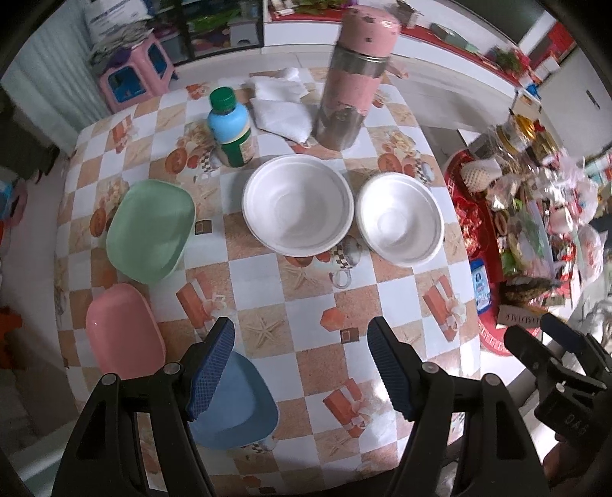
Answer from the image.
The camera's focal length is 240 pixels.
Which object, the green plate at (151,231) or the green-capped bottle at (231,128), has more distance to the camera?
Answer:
Farther: the green plate
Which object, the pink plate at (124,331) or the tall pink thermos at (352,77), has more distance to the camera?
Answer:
Farther: the pink plate
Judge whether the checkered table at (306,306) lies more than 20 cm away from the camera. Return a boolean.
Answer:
true
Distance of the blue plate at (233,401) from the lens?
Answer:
The depth is 25.9 cm.
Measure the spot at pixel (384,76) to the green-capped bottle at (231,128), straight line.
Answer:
Somewhere around 40.5 cm.
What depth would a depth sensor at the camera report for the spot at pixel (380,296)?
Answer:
Maybe 30.1 cm.
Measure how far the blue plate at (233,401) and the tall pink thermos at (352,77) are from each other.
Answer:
I'd say 41.6 cm.
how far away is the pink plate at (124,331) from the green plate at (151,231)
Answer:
15.0 cm
